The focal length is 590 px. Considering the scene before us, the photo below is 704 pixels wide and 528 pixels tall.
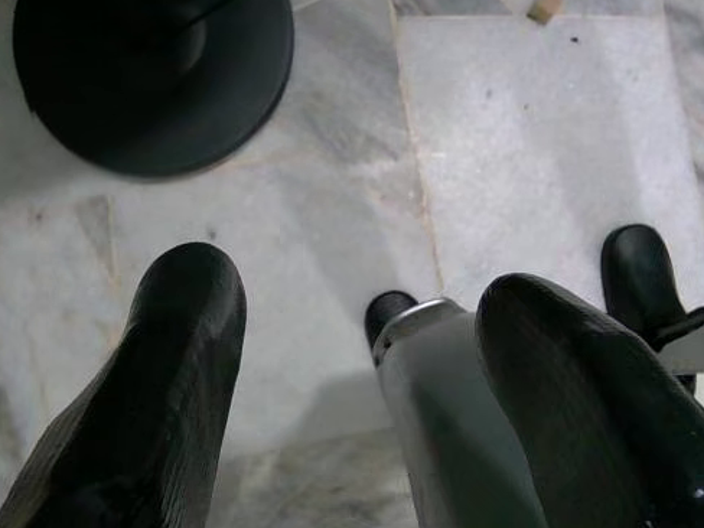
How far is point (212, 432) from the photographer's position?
77 mm

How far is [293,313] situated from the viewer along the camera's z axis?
632 millimetres

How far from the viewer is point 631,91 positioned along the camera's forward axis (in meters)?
0.65

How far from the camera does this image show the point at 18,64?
23.48 inches

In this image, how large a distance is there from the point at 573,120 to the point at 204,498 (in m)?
0.65

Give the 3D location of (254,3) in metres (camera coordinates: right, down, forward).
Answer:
(-0.103, -0.275, 0.613)

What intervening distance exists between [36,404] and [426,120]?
1.732 feet

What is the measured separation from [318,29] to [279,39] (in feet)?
0.15

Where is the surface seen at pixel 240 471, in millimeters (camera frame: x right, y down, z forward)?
(-121, 224, 628)

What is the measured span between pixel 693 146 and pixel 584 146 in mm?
118

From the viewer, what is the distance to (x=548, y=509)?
3.11 inches

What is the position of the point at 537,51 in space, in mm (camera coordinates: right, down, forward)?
(201, -231, 642)

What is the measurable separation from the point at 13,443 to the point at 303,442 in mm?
321

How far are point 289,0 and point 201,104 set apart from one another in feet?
0.48

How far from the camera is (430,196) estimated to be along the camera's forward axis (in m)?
0.64

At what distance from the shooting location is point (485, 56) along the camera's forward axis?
640mm

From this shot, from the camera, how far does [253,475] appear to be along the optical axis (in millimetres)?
628

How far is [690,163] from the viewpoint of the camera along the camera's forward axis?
645mm
